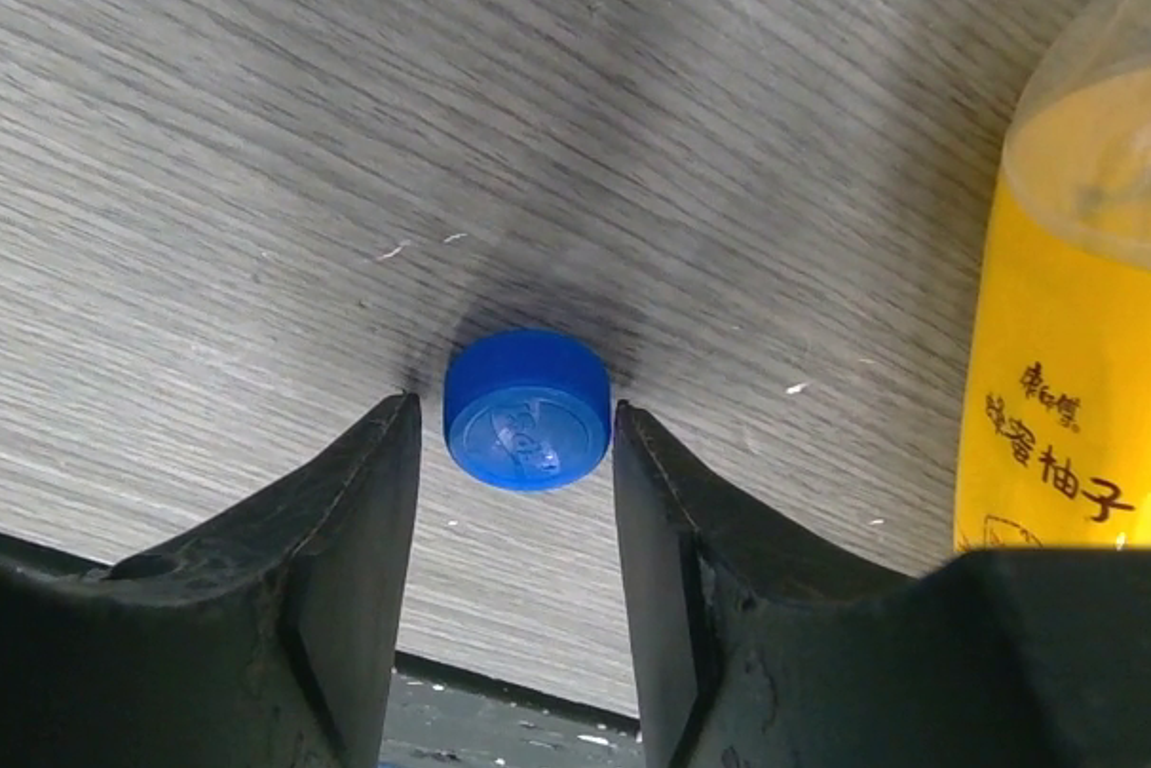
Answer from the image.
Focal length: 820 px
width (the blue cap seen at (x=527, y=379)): 2.8 cm
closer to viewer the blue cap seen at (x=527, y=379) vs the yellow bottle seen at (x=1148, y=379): the yellow bottle
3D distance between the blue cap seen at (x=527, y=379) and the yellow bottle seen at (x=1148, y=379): 8.2 cm
